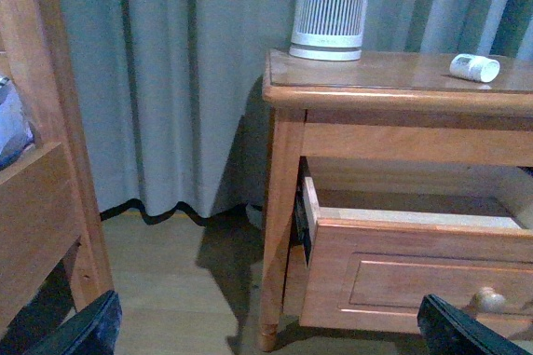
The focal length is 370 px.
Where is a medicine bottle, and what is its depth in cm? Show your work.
Pixel: (475, 67)
Edges: (450, 64), (498, 72)
Apparent size = √((498 - 450)² + (72 - 64)²) = 49 px
Real size ≈ 6.1 cm
Distance from the camera = focal length × real size / apparent size = 370 × 6.1 / 49 = 46.1 cm
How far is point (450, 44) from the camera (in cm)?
77.8
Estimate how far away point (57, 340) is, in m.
0.076
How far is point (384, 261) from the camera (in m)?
0.384
